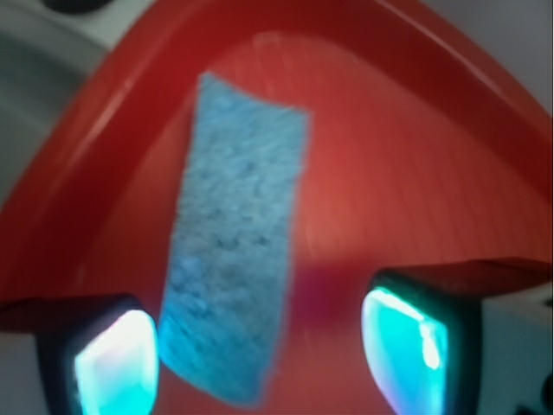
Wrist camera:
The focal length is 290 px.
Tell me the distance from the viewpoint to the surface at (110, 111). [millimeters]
About 69 mm.

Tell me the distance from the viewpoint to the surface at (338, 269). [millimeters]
About 83 mm.

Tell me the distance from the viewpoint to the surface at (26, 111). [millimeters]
About 79 mm.

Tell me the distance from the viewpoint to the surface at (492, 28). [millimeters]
About 102 mm.

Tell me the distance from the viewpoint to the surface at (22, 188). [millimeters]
About 64 mm.

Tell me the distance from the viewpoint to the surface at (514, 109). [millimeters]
About 84 mm.

